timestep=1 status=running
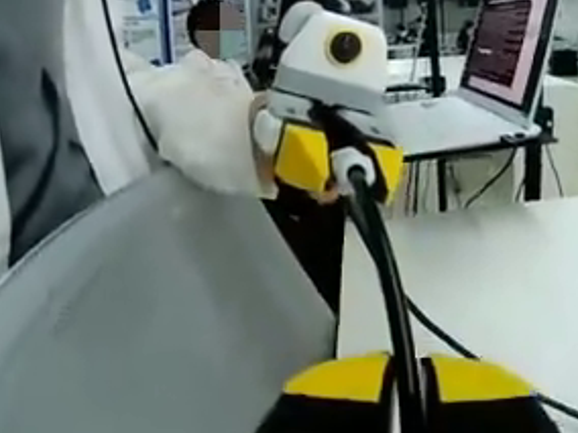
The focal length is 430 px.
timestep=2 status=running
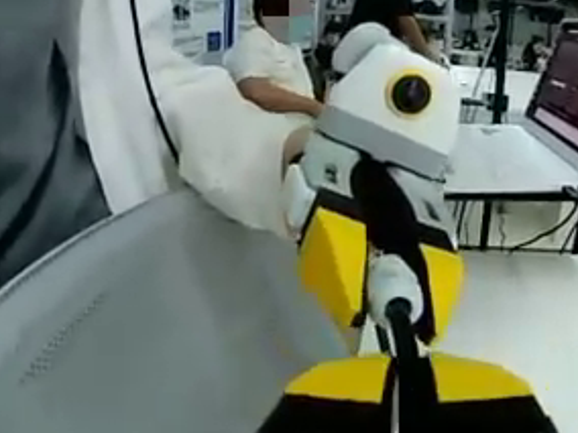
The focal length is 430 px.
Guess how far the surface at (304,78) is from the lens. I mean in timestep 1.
The camera is 277 millimetres from the surface at (304,78).
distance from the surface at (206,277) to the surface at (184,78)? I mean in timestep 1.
Roughly 176 millimetres.
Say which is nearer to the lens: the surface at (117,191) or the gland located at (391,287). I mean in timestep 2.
The gland located at (391,287), it seems.
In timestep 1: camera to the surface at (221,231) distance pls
I'd say 398 millimetres.
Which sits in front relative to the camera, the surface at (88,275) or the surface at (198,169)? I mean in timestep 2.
It's the surface at (88,275).
